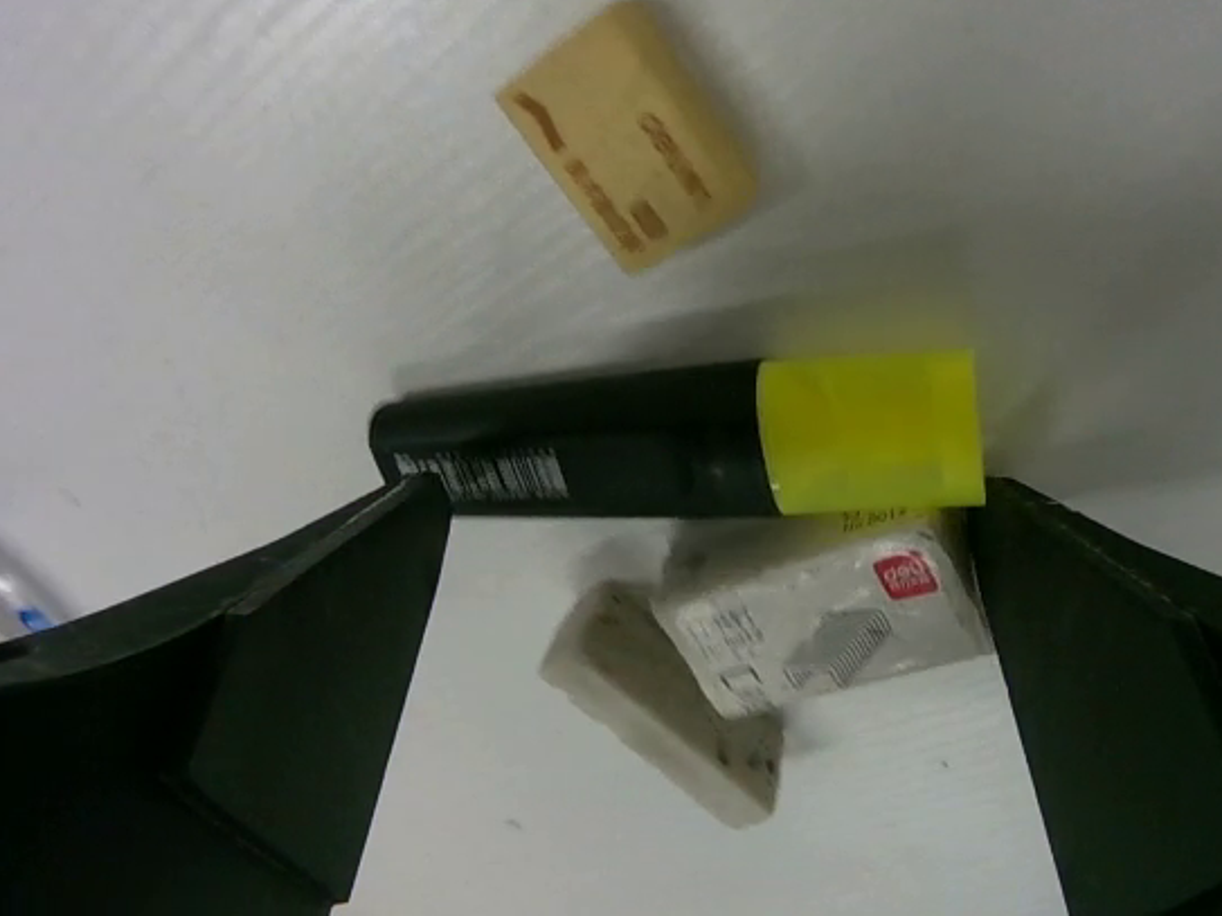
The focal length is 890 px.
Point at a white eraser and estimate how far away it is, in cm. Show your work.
Position in the image: (613, 662)
Edges: (570, 615), (778, 784)
Size in the image = √((778 - 570)² + (784 - 615)²) = 268 px
True size ≈ 5.4 cm
Distance = focal length · true size / size in the image = 890 · 5.4 / 268 = 17.9 cm
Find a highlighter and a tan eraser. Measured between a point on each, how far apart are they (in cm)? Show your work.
Highlighter: at (809, 433), depth ≈ 12.9 cm
Tan eraser: at (613, 115), depth ≈ 11.6 cm
Gap across the image ≈ 5.0 cm
Depth gap = 12.9 - 11.6 = 1.3 cm
Distance = √(gap across the image² + depth gap²) = √(5.0² + 1.3²) = 5.2 cm
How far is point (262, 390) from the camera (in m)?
0.167
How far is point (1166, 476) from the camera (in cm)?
13.9
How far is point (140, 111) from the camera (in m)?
0.143
